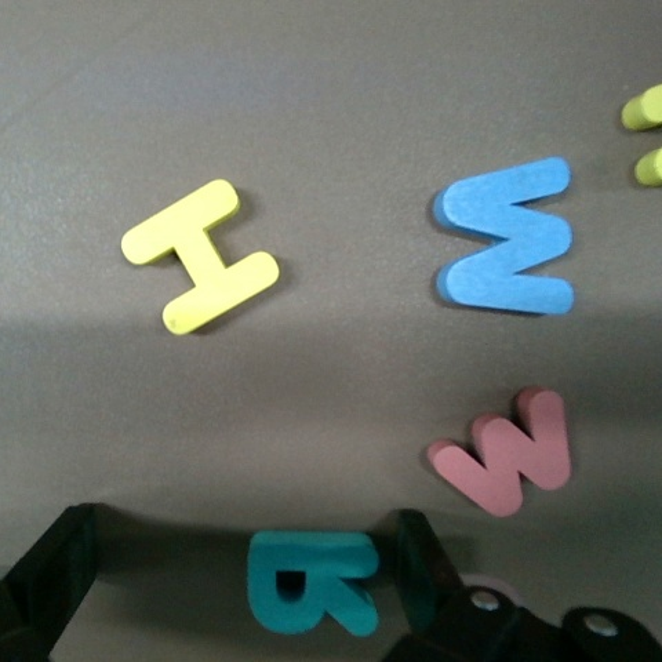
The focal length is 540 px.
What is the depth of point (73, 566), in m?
0.14
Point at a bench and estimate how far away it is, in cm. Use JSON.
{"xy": [0, 137], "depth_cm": 13.6}
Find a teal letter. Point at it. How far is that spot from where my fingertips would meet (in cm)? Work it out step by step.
Where the fingertips would meet: at (246, 539), depth: about 16.4 cm
Teal letter: at (311, 579), depth: about 13.5 cm
Forward = object depth - fingertip depth = 13.5 - 16.4 = -2.9 cm
Right of the fingertips: about 1.8 cm
Down from the fingertips: about 0.0 cm
Total distance = sqrt(forward^2 + right^2 + down^2) = sqrt((-2.9)^2 + 1.8^2 + 0.0^2) = 3.4 cm
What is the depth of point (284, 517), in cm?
14.2
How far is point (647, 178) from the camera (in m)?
0.13
